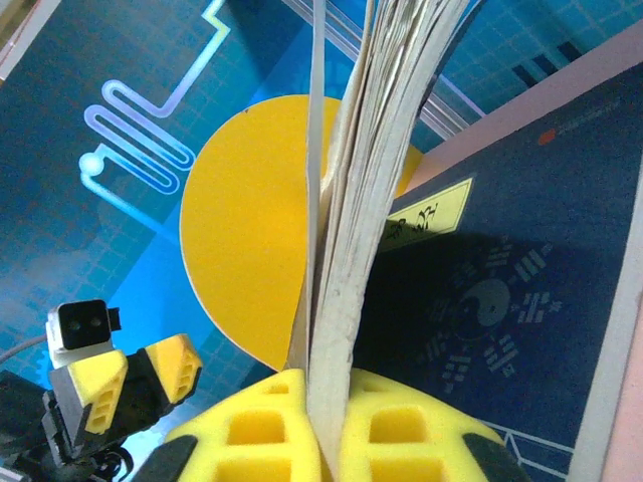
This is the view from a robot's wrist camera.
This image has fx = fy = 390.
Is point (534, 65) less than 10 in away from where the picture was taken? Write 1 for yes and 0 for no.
0

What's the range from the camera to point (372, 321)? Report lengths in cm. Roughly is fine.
That's 20 cm.

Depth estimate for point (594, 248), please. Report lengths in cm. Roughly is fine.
About 11 cm.

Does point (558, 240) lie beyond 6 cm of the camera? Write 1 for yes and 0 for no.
1

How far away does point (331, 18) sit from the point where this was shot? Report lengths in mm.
Roughly 717 mm.

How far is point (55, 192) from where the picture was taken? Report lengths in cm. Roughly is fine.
I'd estimate 68 cm.

